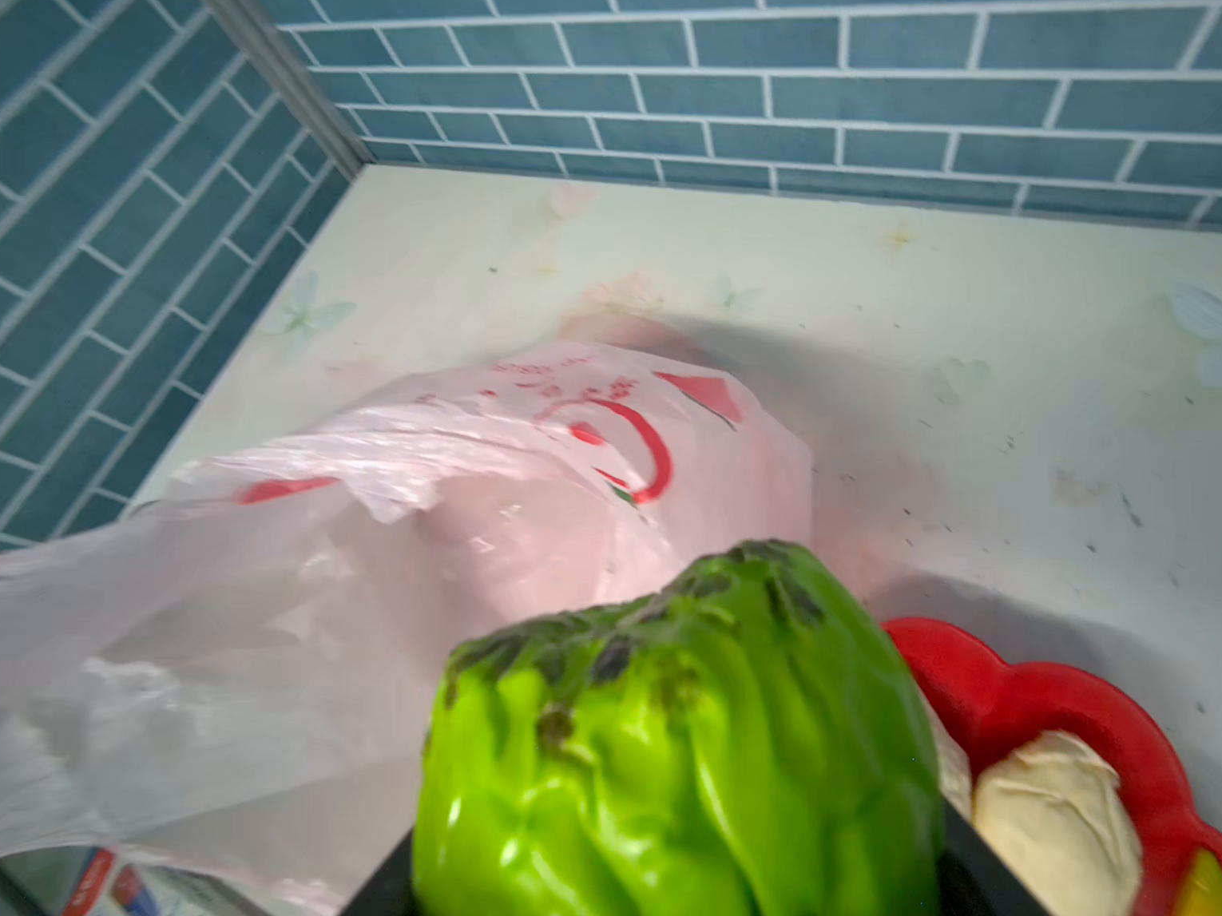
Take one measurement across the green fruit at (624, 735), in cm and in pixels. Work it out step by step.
Actual span ≈ 6.6 cm
Edge pixels: (428, 735), (930, 735)
Apparent span = 930 − 428 = 502 px
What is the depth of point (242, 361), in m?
0.628
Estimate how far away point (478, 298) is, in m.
0.582
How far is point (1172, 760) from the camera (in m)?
0.251
